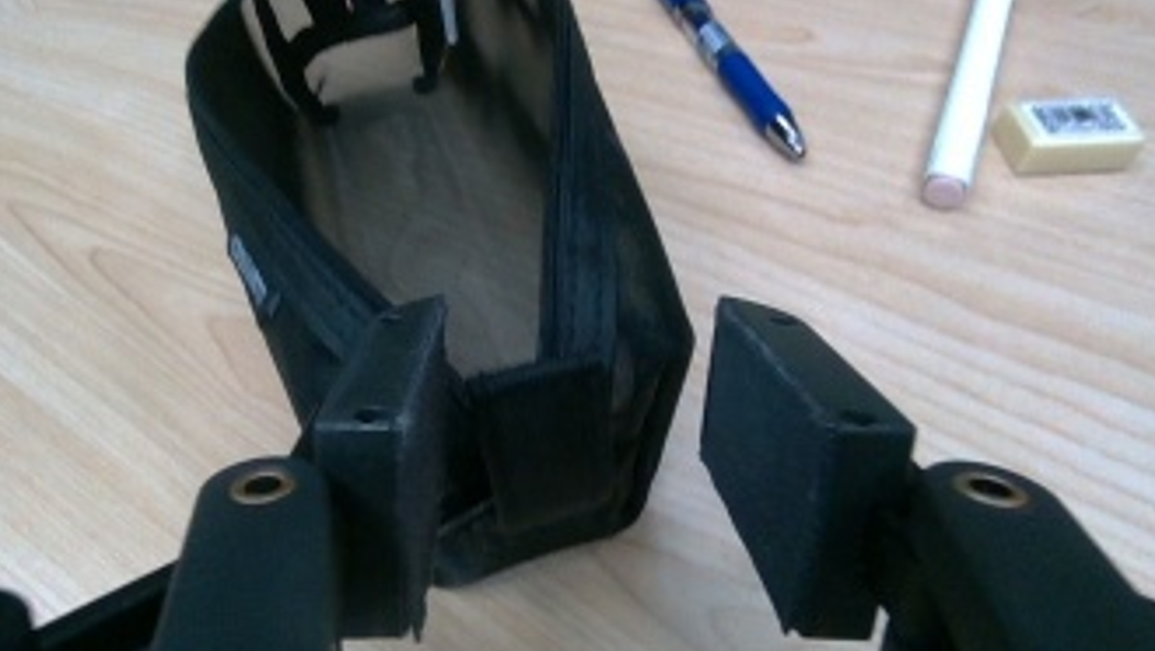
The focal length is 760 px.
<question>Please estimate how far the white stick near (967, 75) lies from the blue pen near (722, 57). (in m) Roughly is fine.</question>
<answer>0.08 m</answer>
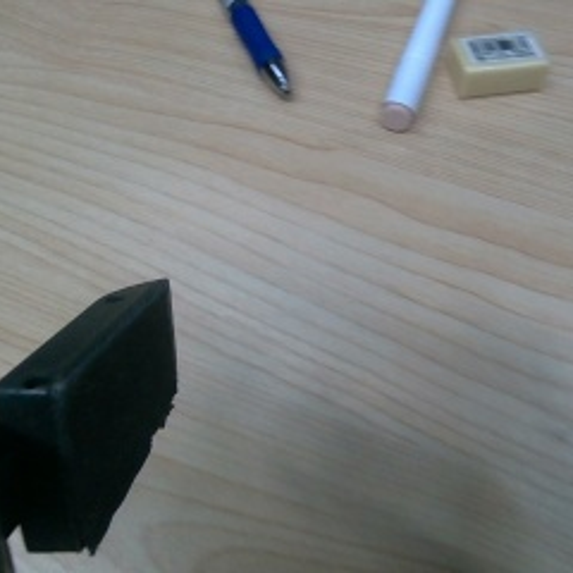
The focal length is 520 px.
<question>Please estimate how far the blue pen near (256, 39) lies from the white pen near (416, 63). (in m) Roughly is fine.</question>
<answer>0.06 m</answer>
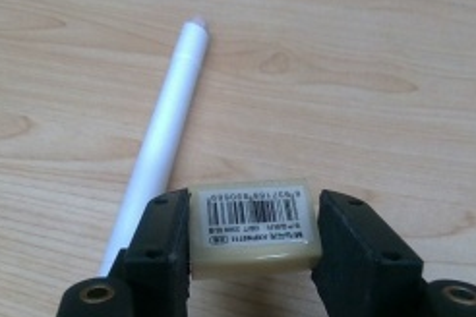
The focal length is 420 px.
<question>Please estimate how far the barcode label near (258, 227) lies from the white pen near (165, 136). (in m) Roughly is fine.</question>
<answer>0.07 m</answer>
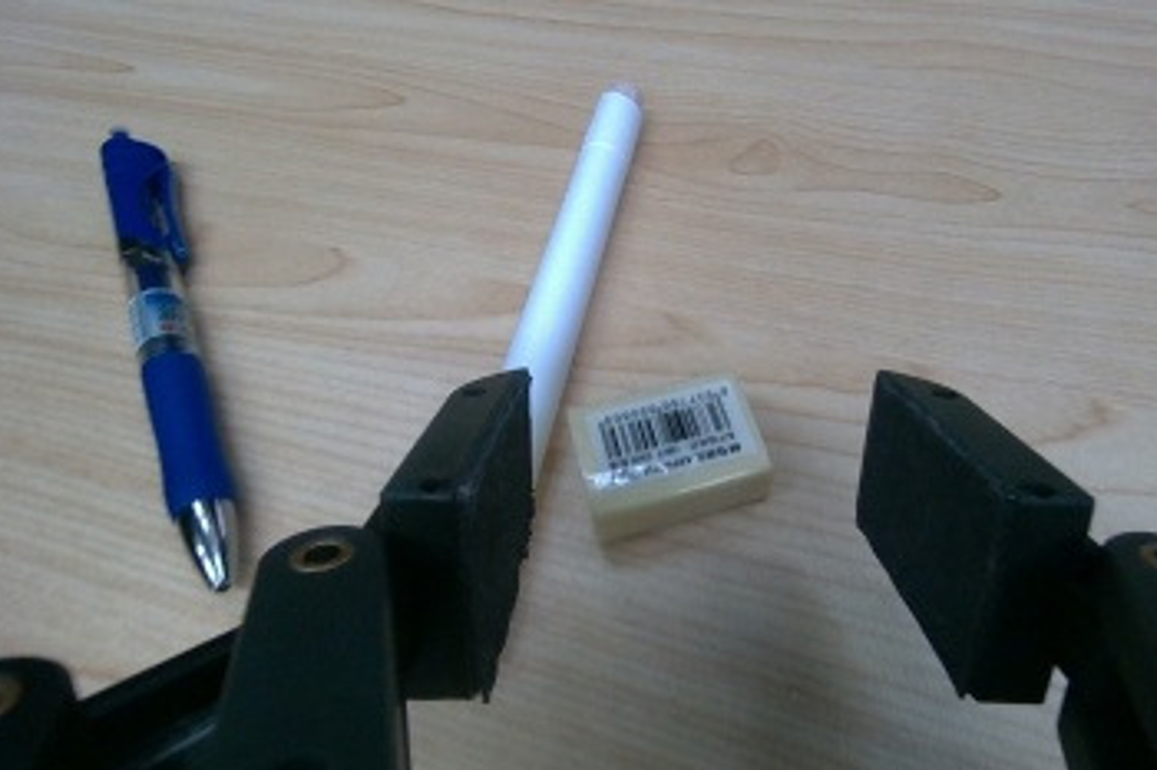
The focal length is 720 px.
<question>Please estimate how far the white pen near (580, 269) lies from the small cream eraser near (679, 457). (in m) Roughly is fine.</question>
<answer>0.05 m</answer>
